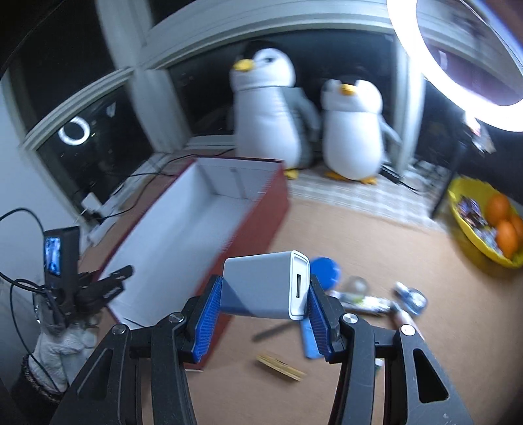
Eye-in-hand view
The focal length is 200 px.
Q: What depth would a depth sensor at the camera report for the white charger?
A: 10.0 centimetres.
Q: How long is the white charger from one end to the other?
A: 4.8 centimetres.
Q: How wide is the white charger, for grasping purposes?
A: 3.4 centimetres.
